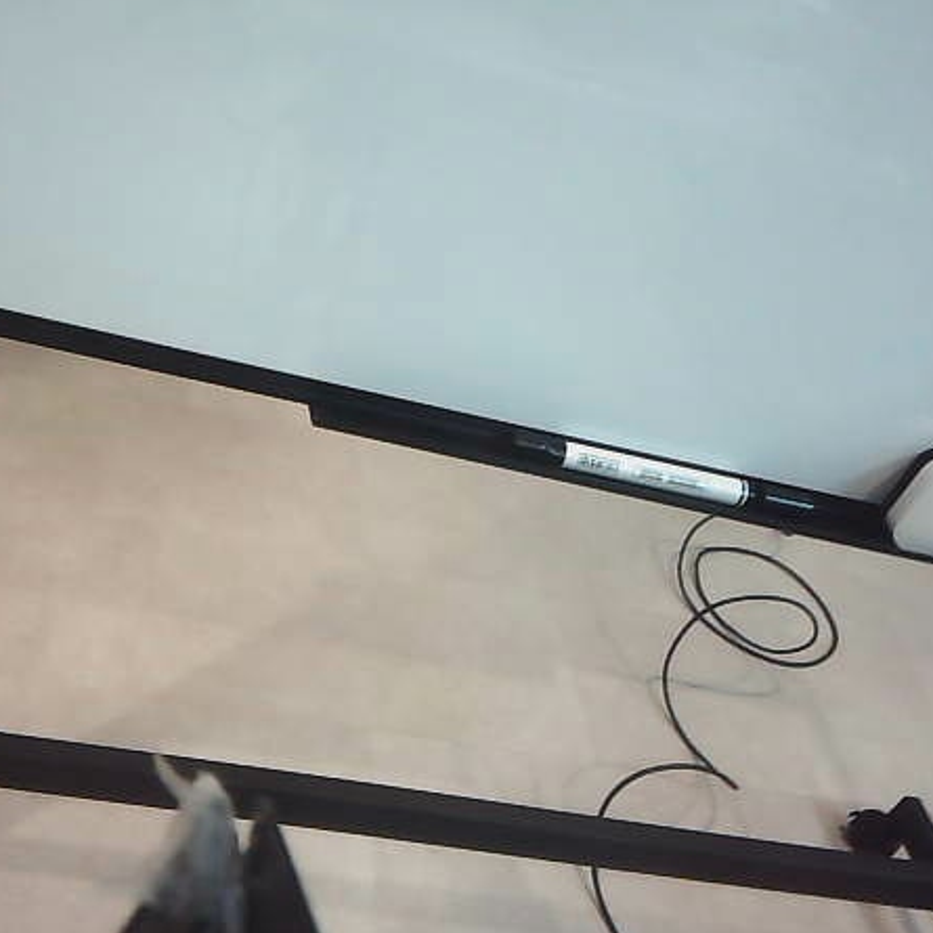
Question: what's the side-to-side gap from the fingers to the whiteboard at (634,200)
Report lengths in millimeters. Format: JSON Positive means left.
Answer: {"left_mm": -149}

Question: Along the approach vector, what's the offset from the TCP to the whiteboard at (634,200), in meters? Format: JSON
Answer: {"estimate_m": 0.388}

